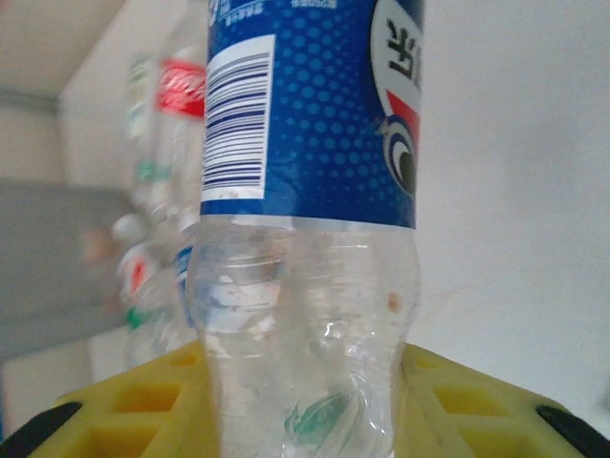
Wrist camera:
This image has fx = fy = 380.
Given the spot at (519, 315) and the spot at (84, 343), the farther one from the lens is the spot at (84, 343).
Measured from the camera, the closer of the spot at (367, 436) and the spot at (583, 381) is the spot at (367, 436).
Measured from the camera, the spot at (36, 146) is 753 mm away.
From the look of it, the spot at (339, 349) is 74 mm from the camera.
